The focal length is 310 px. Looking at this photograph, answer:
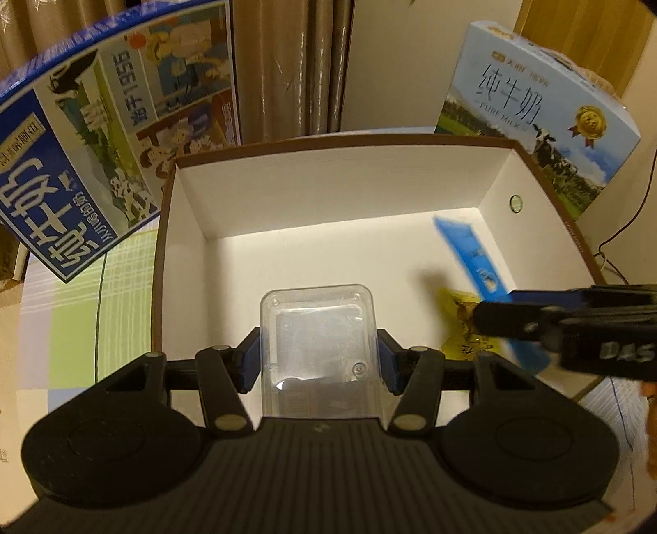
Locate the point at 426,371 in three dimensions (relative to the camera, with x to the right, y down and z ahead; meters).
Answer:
(0.032, 0.033, 0.084)

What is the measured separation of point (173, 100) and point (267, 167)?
12.0 centimetres

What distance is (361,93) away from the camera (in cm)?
104.5

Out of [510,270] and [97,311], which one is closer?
[97,311]

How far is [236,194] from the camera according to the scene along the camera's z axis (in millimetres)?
263

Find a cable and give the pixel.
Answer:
(625, 227)

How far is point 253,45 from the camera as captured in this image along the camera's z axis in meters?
0.987

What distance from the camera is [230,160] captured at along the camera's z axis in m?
0.229

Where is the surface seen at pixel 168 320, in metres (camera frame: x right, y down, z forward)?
(-0.092, 0.036, 0.166)

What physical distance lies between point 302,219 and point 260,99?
1174mm

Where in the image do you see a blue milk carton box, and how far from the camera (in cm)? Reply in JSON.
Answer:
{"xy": [103, 144], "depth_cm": 20.9}

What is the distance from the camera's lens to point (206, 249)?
0.299 m

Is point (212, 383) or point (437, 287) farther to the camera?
point (437, 287)

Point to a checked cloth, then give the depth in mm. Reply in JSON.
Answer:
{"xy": [82, 296], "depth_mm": 263}

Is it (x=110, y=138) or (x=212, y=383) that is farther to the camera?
(x=110, y=138)

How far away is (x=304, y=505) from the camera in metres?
0.038

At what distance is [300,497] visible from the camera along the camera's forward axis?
40 mm

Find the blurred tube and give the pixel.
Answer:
(472, 255)

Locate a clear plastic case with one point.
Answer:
[318,329]

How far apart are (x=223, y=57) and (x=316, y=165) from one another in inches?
5.79

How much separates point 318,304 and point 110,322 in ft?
0.808

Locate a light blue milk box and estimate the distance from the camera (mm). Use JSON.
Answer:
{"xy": [546, 123], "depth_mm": 294}

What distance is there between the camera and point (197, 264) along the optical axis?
260mm
